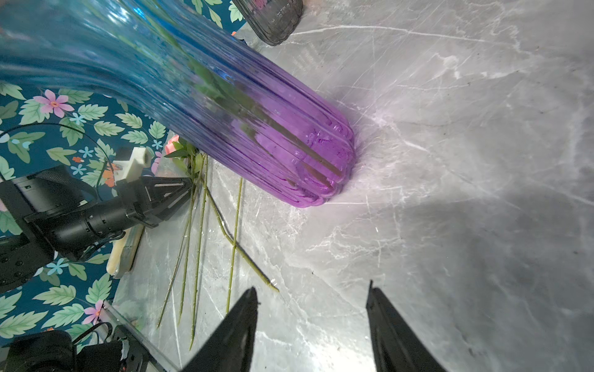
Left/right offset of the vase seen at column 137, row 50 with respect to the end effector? From here, 10.1 centimetres left.
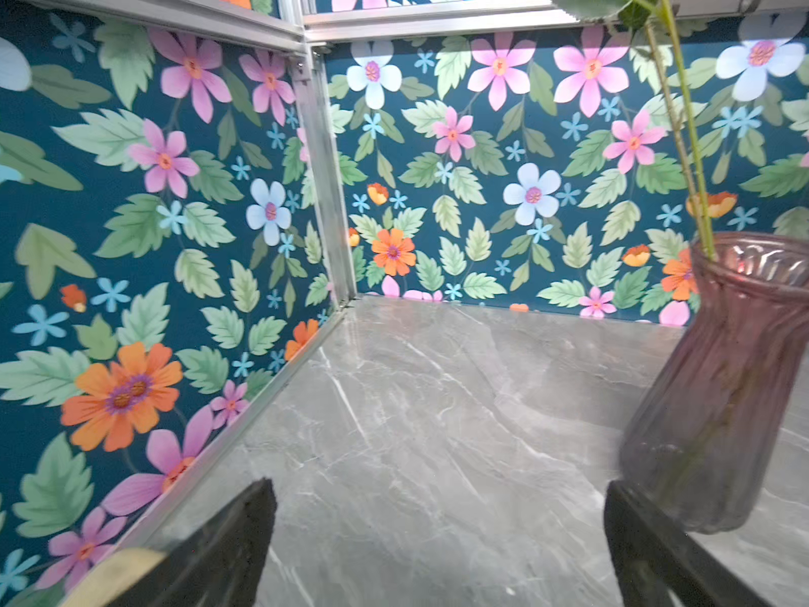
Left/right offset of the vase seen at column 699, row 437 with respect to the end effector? From here, 19.5 centimetres right.
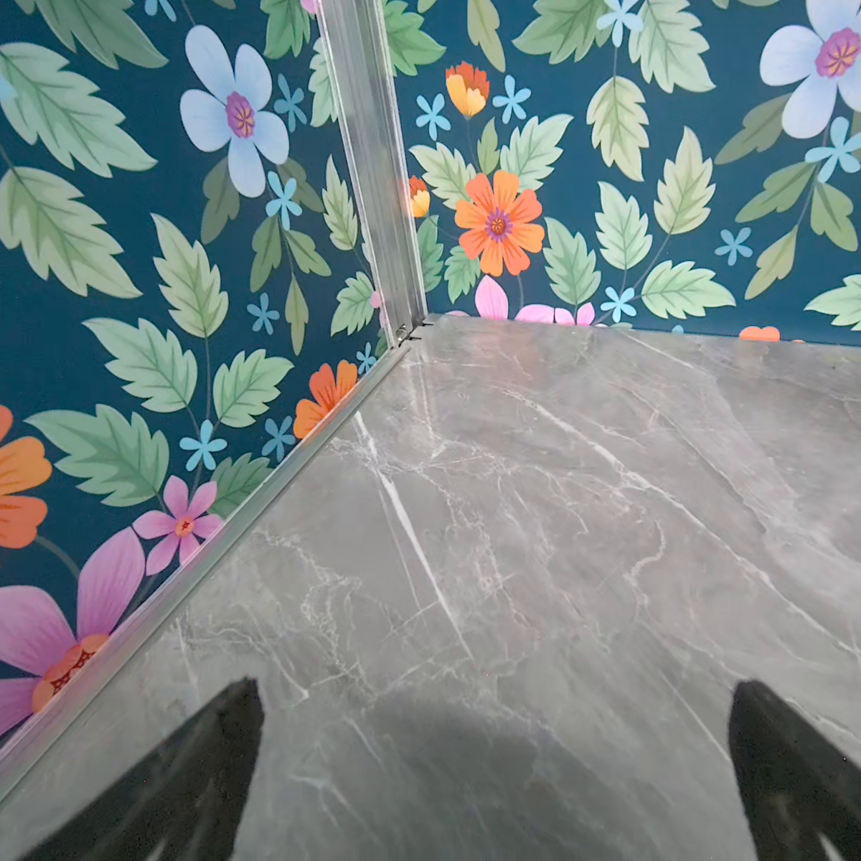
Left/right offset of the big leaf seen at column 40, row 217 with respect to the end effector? From here, 21.8 centimetres left.
